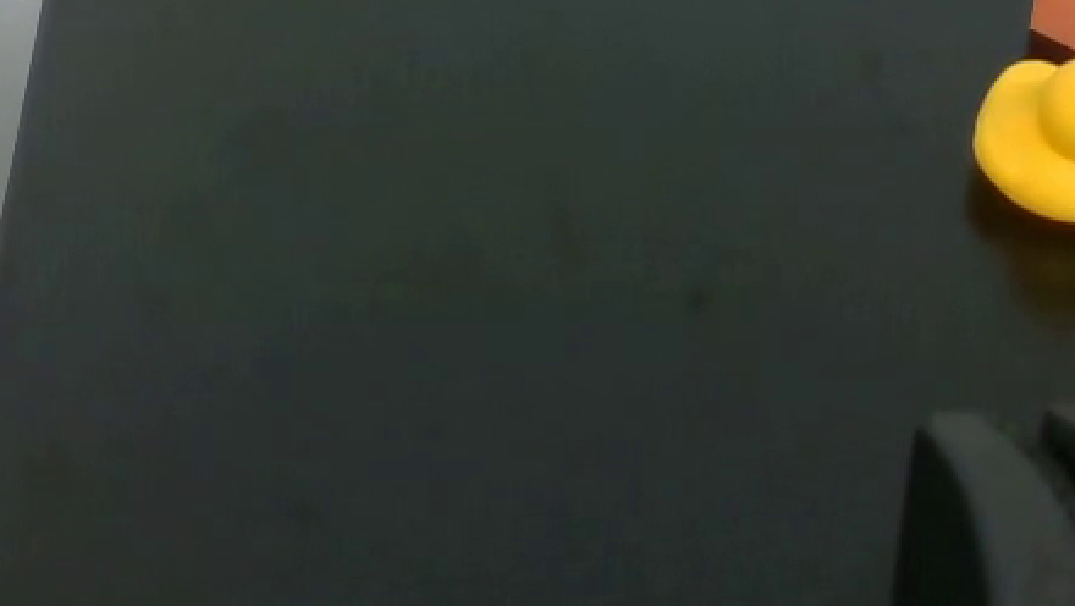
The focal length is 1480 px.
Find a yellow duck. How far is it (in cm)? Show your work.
Location: (1064, 133)
Opposite edges: (1065, 64), (1065, 221)
Size in pixels = 221 − 64 = 157 px
Actual size ≈ 4.5 cm
Distance = focal length × actual size ÷ size in pixels = 1480 × 4.5 ÷ 157 = 42.4 cm
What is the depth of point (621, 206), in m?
0.459
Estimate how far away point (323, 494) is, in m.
0.388
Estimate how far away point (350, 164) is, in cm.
48.8
